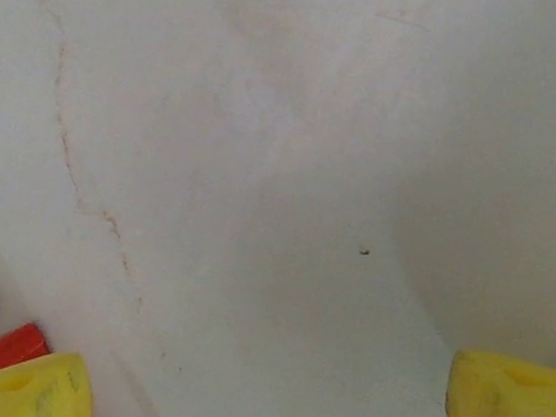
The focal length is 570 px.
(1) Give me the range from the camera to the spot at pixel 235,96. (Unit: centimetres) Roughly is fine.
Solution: 11
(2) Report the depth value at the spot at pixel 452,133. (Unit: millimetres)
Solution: 96
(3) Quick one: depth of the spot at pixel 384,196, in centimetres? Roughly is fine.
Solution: 10
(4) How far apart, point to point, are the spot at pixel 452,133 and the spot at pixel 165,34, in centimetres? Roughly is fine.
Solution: 6
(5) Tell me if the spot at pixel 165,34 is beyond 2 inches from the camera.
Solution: yes
